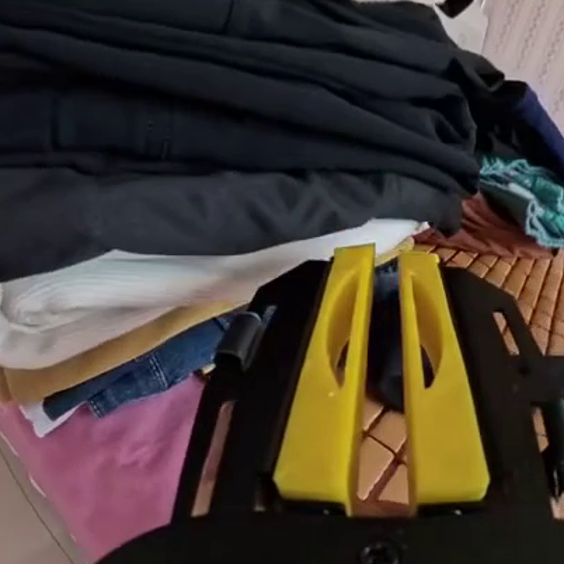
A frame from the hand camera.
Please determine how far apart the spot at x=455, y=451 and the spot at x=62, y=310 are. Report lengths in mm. 163 mm
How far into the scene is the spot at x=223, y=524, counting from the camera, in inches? 2.2 in
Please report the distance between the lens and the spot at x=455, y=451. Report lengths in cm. 6.3 cm
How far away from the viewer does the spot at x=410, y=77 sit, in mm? 185 mm
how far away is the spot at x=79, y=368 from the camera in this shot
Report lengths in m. 0.219 m
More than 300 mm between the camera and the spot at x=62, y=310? no
